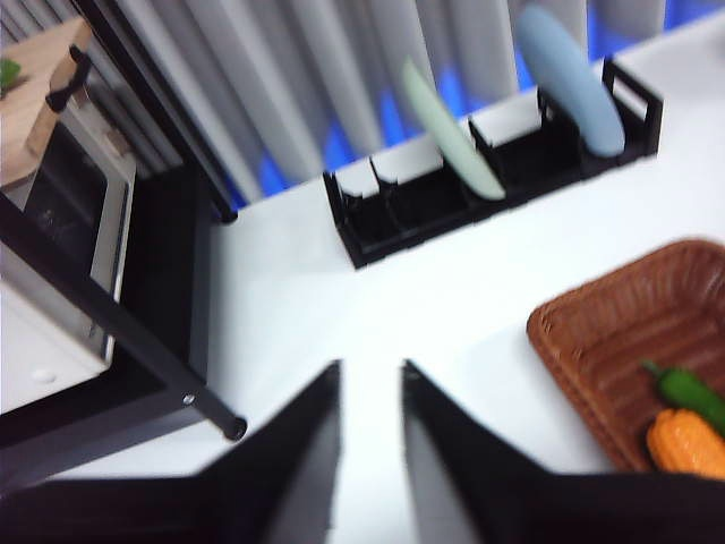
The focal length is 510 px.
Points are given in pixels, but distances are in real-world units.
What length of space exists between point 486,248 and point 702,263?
0.754 feet

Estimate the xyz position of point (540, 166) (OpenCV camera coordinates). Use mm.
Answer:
(222, -140, 675)

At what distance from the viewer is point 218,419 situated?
1.754ft

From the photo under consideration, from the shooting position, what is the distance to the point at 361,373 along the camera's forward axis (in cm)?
57.1

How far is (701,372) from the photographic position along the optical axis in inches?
18.11

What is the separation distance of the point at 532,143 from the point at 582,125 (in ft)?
0.421

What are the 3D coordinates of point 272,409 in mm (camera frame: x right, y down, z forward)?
(-110, 152, 572)

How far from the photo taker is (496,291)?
23.30 inches

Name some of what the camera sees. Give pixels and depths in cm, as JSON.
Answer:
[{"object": "cucumber", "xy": [691, 391], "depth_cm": 41.7}]

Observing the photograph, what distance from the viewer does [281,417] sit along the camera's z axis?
0.318 feet

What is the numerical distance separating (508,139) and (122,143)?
0.536 m

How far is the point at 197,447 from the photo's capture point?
56.6cm

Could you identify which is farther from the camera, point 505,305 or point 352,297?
point 352,297

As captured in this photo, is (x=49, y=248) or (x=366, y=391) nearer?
(x=49, y=248)

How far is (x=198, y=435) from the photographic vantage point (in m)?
0.575

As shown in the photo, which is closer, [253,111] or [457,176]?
[457,176]

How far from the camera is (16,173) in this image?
398mm

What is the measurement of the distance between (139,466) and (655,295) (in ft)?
1.862
